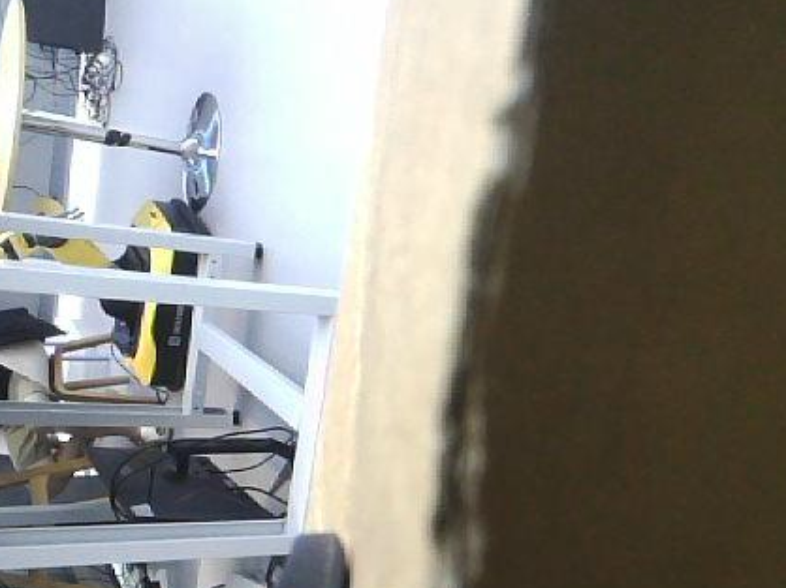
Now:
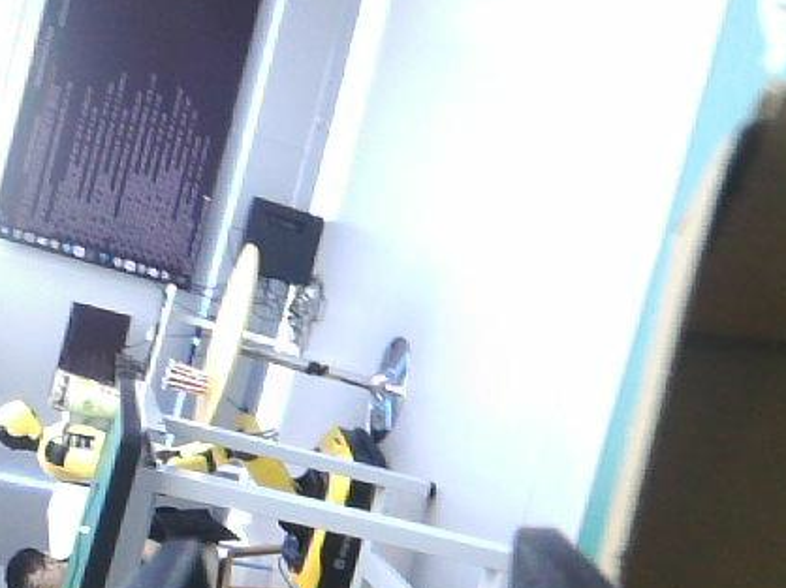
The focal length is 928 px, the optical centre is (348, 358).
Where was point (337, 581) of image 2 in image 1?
[174, 358]
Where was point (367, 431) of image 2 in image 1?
[185, 200]
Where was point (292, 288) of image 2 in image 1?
[83, 56]
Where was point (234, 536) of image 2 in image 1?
[58, 330]
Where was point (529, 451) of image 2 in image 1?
[351, 192]
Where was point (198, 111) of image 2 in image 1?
out of view
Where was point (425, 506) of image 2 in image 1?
[254, 267]
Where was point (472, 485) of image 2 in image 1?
[298, 238]
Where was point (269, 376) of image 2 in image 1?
[75, 159]
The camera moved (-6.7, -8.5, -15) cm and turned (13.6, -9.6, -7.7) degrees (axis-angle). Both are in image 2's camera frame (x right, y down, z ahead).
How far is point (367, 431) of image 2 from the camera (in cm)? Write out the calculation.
In image 1: (185, 200)
Lens distortion: small
Without the rotation = (185, 200) rotated by (-13.6, 9.6, 7.7) degrees = (351, 413)
Disparity in y = 413 - 431 = -18 px
Pixels from centre = 413 - 358 = 55 px
Depth = (focal length · move down - pixels from centre · move ahead) / disparity = (928 · (-8.5) - 55 · (-15)) / (-18) = (-7888 - (-825)) / (-18) = -7063 / (-18) = 392.4 cm
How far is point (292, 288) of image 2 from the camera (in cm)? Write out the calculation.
In image 1: (83, 56)
Lens distortion: small
Without the rotation = (83, 56) rotated by (-13.6, 9.6, 7.7) degrees = (279, 271)
Disparity in y = 271 - 288 = -17 px
Pixels from centre = 271 - 358 = -87 px
Depth = (focal length · move down - pixels from centre · move ahead) / disparity = (928 · (-8.5) - (-87) · (-15)) / (-17) = (-7888 - 1305) / (-17) = -9193 / (-17) = 540.8 cm
